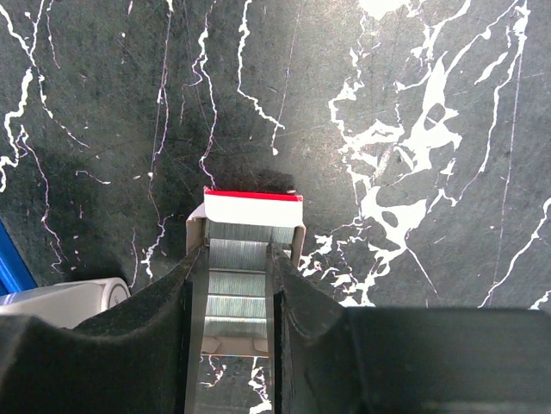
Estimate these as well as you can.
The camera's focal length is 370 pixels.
Prompt: Can you tell how far pixel (330, 183) is from the camera? Answer in mm. No need to be exact. Reply in plain English.
Response: From the viewpoint of this photo, pixel (330, 183) is 146 millimeters away.

Prompt: how far away is pixel (54, 306) from the camera in this shot
Answer in mm. No need to be exact. Reply in plain English.
Response: Pixel (54, 306) appears at a camera distance of 113 millimeters.

Prompt: please estimate depth for pixel (327, 149)
Answer in mm. No need to be exact. Reply in plain English.
Response: The picture puts pixel (327, 149) at a depth of 139 millimeters.

Prompt: What's the depth of pixel (547, 153) in this frame? Answer in mm. No need to be exact. Reply in plain English.
Response: In this image, the depth of pixel (547, 153) is roughly 146 millimeters.

